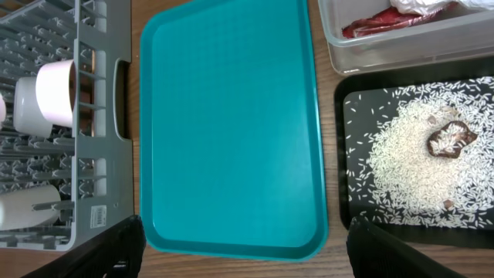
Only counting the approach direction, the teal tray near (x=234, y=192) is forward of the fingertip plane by 9.3 inches.
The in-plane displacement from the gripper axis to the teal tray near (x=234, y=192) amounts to 0.7 inches to the left and 6.3 inches down.
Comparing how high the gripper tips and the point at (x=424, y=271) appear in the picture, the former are higher.
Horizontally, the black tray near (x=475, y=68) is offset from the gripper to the right.
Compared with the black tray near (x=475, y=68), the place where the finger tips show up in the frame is lower.
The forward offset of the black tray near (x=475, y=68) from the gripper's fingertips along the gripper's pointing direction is 8.4 inches.
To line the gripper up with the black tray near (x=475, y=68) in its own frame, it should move 10.1 inches to the right and 1.1 inches up.
